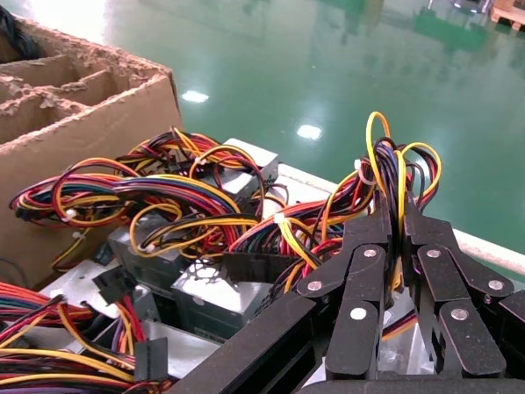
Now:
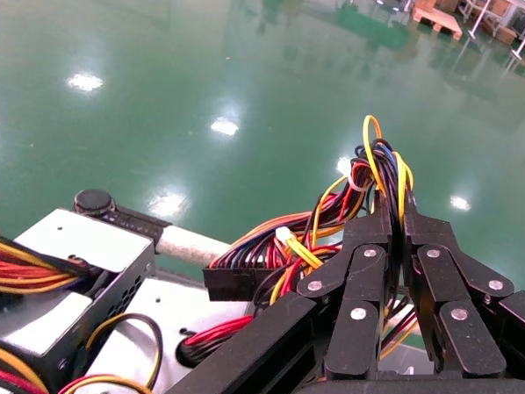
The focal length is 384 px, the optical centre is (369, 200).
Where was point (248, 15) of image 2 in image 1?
[331, 28]
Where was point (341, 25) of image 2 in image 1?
[418, 31]
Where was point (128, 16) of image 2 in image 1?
[235, 37]
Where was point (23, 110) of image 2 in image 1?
hidden
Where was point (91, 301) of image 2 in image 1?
[249, 181]
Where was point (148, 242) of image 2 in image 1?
[274, 158]
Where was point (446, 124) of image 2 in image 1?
[523, 122]
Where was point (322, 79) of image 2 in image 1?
[399, 83]
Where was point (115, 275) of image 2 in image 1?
[258, 173]
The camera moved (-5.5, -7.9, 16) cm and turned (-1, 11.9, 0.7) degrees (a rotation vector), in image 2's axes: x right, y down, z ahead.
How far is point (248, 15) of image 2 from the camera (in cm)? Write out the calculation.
Match in image 1: (331, 28)
Lens distortion: small
Without the rotation = (331, 28) rotated by (1, -11.9, -0.7) degrees = (245, 13)
Shift in x = 245 - 248 = -3 px, too small to triangulate
Depth by eye ~ 333.7 cm
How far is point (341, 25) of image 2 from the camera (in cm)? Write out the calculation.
Match in image 1: (418, 31)
Lens distortion: small
Without the rotation = (418, 31) rotated by (1, -11.9, -0.7) degrees = (336, 24)
Shift in x = 336 - 341 = -5 px, too small to triangulate
Depth by eye ~ 411.6 cm
